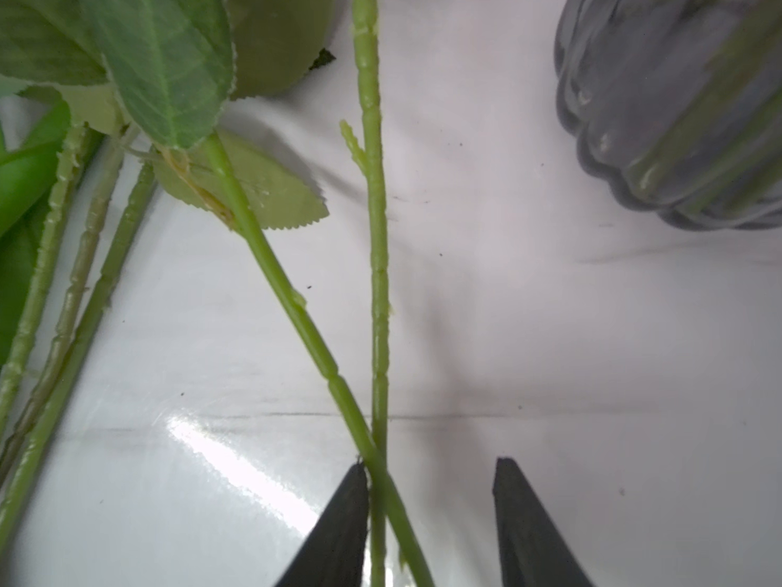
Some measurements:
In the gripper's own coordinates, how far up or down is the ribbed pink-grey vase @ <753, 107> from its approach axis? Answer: up: 8.7 centimetres
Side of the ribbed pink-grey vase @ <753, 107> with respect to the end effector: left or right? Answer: right
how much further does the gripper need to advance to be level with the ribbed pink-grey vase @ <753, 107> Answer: around 1.5 centimetres
